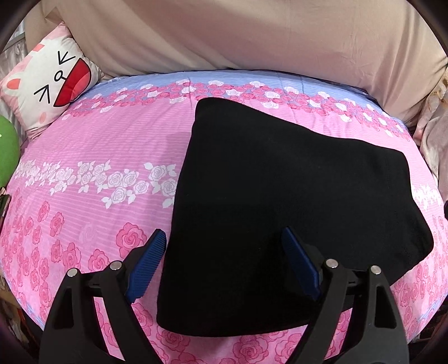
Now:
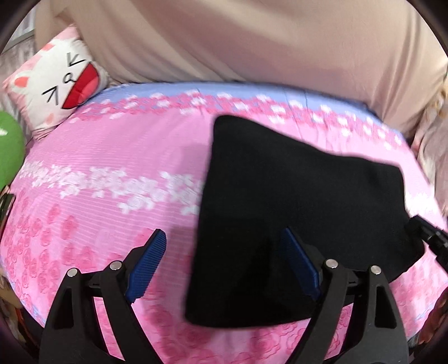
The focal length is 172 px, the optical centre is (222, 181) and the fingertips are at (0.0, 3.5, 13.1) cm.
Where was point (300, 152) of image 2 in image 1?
[294, 138]
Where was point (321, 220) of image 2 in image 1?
[318, 213]
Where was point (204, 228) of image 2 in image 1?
[182, 222]
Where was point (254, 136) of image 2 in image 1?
[239, 119]
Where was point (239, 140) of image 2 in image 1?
[222, 124]
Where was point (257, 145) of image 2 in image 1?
[242, 128]
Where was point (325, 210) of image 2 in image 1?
[322, 201]
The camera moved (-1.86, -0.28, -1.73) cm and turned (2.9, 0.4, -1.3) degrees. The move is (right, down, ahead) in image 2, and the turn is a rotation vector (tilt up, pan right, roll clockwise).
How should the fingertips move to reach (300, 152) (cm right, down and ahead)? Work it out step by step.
Same point in image 1: (294, 138)
Lens distortion: small
Without the rotation = (294, 138) rotated by (-2.9, -0.4, 1.3) degrees = (293, 149)
Disparity in x = 293 − 300 = -7 px, too small to triangulate
Estimated depth ≈ 20.0 cm
Right of the camera ≈ 9.8 cm
Down from the camera ≈ -3.7 cm
From the fingertips = (right, down, depth) − fingertips = (9.8, -3.7, 20.0) − (0.0, 3.5, 13.1) = (9.8, -7.2, 6.9) cm
Between the fingers? no
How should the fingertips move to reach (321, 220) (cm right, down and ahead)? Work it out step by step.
Same point in image 1: (318, 213)
Lens distortion: too large to triangulate
Estimated depth ≈ 15.1 cm
Right of the camera ≈ 10.1 cm
Down from the camera ≈ 4.0 cm
From the fingertips = (right, down, depth) − fingertips = (10.1, 4.0, 15.1) − (0.0, 3.5, 13.1) = (10.1, 0.5, 2.0) cm
Between the fingers? no
